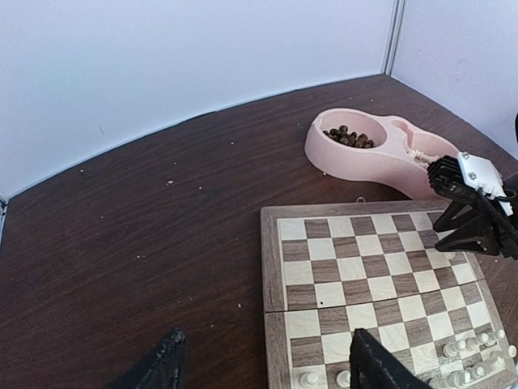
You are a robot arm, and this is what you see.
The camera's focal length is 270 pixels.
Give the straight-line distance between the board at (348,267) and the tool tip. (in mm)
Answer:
Around 222 mm
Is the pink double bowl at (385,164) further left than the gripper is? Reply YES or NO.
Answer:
NO
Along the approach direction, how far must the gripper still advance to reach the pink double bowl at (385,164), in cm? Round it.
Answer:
Around 33 cm
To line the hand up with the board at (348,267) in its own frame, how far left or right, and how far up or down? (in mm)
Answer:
Right 90 mm, down 101 mm
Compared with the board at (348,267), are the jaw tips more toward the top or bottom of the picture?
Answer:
Bottom
